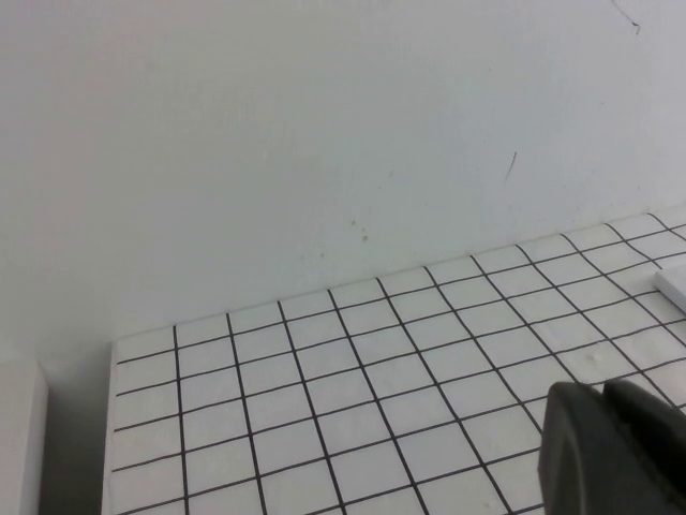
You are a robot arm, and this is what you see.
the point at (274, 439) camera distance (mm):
498
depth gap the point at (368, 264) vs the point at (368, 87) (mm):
108
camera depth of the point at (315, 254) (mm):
623
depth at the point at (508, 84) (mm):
577
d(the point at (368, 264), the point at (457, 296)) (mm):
93
